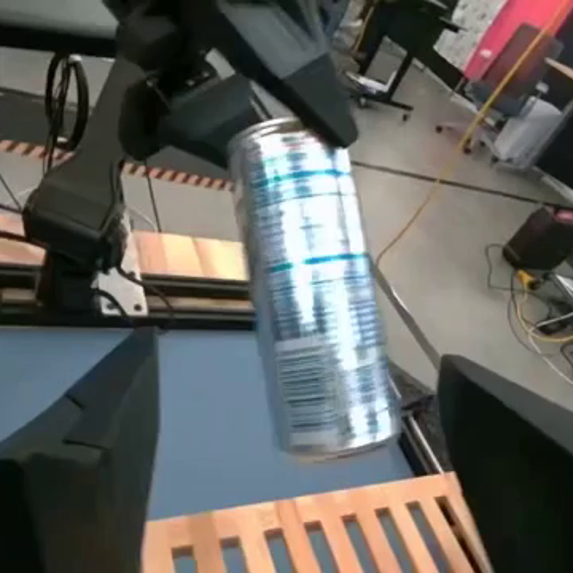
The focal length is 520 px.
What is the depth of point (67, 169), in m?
0.488
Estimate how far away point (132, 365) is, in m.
0.084
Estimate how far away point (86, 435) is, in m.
0.065
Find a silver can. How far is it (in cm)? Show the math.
Pixel: (296, 199)
Endpoints: (278, 120), (344, 454)
Size in the image = √((344 − 278)² + (454 − 120)²) = 340 px
Actual size ≈ 13.6 cm
Depth = focal length × actual size ÷ size in the image = 520 × 13.6 ÷ 340 = 20.8 cm
